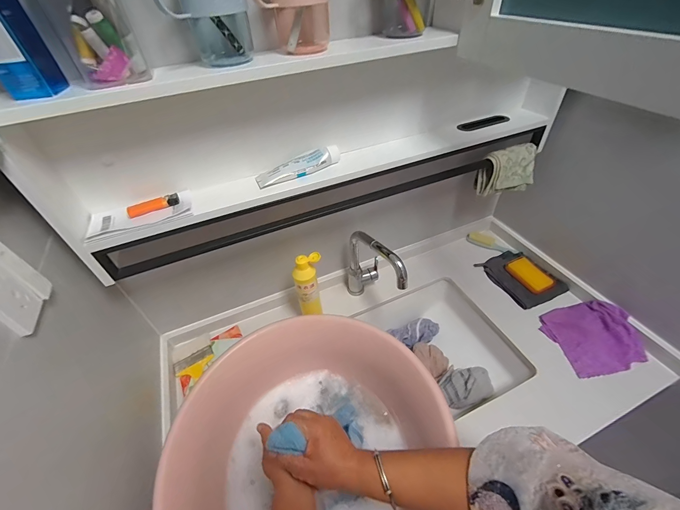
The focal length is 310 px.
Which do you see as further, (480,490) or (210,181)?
(210,181)

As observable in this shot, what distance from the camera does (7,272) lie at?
35.9 centimetres

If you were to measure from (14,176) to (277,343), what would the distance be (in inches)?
17.94

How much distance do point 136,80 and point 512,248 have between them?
997mm

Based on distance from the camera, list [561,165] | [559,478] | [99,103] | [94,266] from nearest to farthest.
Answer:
[559,478], [99,103], [94,266], [561,165]

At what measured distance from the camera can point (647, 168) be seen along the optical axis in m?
0.49

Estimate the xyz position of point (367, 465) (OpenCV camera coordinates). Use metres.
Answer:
(0.034, 0.268, 0.392)

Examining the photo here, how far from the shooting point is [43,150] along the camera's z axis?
444mm

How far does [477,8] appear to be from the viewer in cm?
46.0

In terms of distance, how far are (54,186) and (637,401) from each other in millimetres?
1126

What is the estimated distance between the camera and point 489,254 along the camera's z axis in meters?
0.97

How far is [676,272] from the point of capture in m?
0.57

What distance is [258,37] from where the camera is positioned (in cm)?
47.3

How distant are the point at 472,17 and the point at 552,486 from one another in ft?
2.02

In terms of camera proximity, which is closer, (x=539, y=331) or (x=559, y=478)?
(x=559, y=478)

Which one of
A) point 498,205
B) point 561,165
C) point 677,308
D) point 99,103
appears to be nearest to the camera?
point 99,103

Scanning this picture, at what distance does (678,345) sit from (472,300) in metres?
0.41

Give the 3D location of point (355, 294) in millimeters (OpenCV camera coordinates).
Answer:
(44, 113, 890)

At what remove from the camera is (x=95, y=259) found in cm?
49.3

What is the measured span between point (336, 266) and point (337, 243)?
7.0 cm

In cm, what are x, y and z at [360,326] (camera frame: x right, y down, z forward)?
(3.9, 13.7, 59.1)

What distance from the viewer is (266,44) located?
47.9 cm

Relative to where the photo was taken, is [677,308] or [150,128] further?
[677,308]
